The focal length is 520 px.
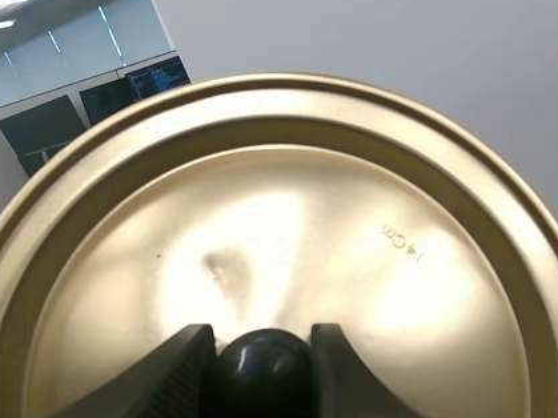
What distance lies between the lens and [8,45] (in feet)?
13.99

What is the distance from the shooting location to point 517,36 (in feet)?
1.70

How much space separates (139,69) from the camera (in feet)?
13.61

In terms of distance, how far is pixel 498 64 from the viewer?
1.762ft

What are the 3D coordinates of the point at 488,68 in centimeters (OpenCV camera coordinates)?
(22.6, -15.2, 54.4)

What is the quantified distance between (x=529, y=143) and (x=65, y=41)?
4.42 m

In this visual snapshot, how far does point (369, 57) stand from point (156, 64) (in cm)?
386.6

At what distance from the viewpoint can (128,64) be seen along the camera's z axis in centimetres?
438.8

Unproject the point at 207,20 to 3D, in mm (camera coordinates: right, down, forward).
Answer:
(-91, -242, 676)

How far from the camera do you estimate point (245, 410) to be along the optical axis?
0.365 feet

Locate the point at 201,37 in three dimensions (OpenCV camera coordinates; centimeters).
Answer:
(-10.0, -22.4, 69.1)

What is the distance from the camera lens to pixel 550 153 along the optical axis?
550mm

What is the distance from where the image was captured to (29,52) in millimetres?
4297

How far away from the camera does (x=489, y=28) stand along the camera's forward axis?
0.53 meters

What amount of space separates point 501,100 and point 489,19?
87 mm

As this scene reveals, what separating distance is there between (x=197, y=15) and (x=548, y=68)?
1.406ft
